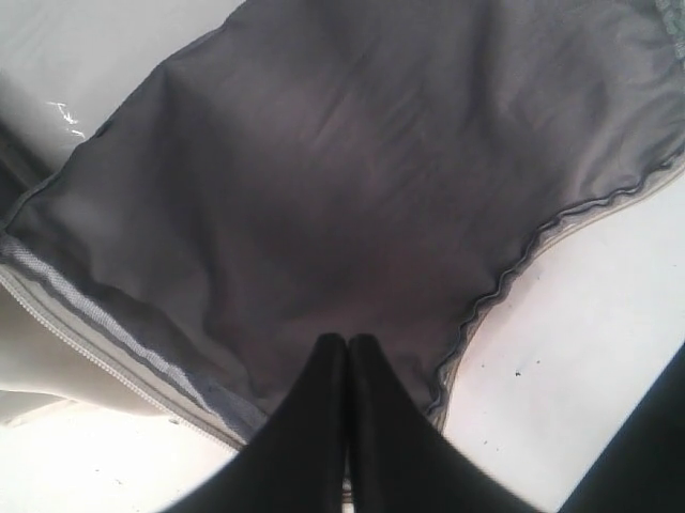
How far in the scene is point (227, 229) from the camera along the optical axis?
9.12 inches

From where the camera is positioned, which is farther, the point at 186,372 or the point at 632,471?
the point at 632,471

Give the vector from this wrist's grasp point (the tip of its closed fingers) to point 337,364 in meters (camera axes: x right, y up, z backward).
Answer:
(-0.002, 0.007, 0.021)

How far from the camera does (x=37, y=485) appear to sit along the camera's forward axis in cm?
28.6

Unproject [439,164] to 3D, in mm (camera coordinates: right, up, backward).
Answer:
(54, 38, -288)

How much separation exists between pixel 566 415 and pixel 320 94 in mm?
257

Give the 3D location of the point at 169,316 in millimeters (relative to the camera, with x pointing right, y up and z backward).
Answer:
(-66, -32, -203)

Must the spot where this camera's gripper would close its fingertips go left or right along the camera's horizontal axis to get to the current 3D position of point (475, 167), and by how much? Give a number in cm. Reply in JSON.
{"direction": "right", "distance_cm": 7.4}

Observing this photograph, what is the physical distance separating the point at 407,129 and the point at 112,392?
184mm

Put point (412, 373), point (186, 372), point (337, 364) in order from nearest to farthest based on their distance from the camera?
point (337, 364)
point (186, 372)
point (412, 373)

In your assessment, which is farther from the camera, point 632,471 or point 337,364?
point 632,471

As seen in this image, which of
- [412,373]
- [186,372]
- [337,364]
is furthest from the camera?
[412,373]

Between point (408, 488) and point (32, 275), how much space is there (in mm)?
172

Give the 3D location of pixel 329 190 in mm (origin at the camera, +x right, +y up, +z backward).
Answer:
(-6, 21, -263)

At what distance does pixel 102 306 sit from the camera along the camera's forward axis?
0.19 metres

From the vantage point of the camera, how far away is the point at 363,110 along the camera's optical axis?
264mm

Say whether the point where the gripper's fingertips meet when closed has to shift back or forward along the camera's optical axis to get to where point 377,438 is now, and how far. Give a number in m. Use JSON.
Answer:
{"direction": "back", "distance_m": 0.043}

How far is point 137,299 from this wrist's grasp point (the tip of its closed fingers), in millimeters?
110

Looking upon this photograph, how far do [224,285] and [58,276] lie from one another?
64mm

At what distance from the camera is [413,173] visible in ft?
0.93

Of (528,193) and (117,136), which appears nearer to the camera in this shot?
(117,136)

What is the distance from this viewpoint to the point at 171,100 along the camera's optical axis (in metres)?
0.23

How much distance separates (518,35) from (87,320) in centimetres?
24.9

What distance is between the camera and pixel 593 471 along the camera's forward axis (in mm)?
341

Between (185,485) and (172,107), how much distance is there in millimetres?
209

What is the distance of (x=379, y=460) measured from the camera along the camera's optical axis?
0.07 m

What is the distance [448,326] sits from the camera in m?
0.31
